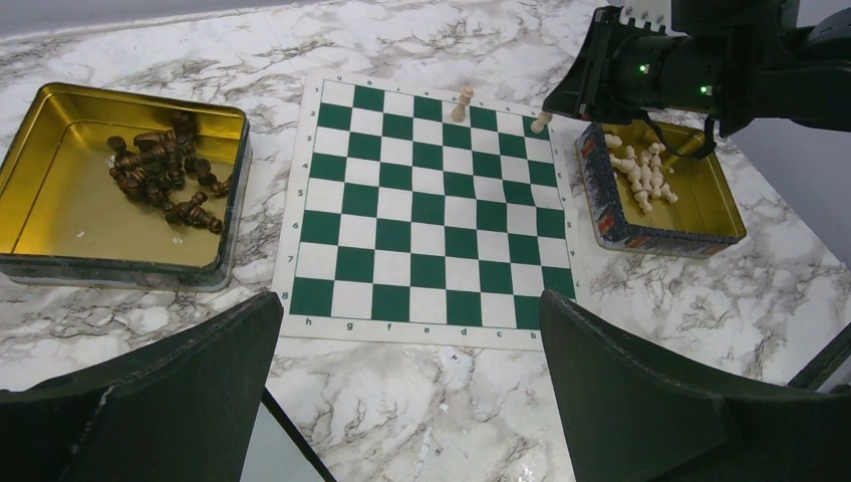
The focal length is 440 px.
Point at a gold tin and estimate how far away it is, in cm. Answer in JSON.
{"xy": [86, 238], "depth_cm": 37.7}
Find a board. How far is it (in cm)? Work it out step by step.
Location: (427, 246)
Edge pixels: (287, 199), (574, 246)
Span in the image = √((574 - 287)² + (246 - 199)²) = 291 px
Real span ≈ 32.4 cm
Depth = focal length × real span / span in the image = 440 × 32.4 / 291 = 49.0 cm
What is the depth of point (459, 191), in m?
0.50
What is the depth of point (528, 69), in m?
0.63
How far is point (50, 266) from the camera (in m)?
0.33
